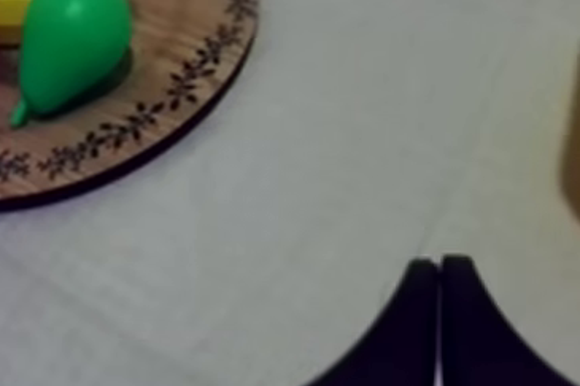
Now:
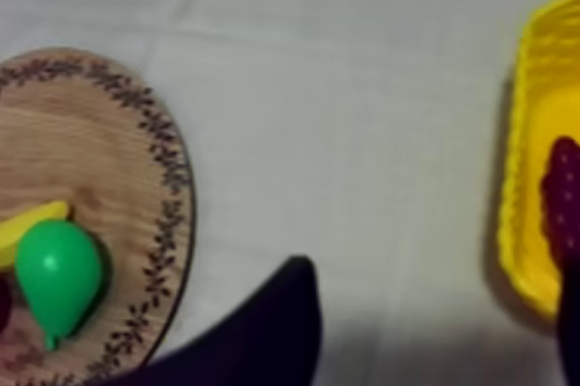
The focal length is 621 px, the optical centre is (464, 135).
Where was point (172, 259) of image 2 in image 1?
[211, 72]
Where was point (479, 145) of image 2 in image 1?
[559, 80]
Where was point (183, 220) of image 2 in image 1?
[238, 42]
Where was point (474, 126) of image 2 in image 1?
[555, 65]
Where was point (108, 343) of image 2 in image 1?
[93, 133]
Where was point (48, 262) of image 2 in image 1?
[72, 7]
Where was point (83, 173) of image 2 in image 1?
out of view
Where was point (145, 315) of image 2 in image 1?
[155, 114]
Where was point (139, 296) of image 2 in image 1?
[155, 96]
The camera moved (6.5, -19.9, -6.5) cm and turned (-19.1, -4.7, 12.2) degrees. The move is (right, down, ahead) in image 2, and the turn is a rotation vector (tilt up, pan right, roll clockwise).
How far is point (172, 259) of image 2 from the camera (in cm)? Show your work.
Same point in image 1: (211, 72)
Lens distortion: too large to triangulate
Estimated depth ≈ 38.1 cm
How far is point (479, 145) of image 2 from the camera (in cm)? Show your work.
Same point in image 1: (559, 80)
Lens distortion: small
With the camera's turn undone = (559, 80) rotated by (19.1, 4.7, -12.2) degrees = (585, -173)
Shift in y = -173 - 145 = -318 px
Pixels from centre = -173 - 135 = -308 px
Depth = (focal length × move down - pixels from centre × move ahead) / shift = (621 × (-19.9) - (-308) × (-6.5)) / (-318) = (-12357.9 - 2002) / (-318) = -14359.9 / (-318) = 45.2 cm
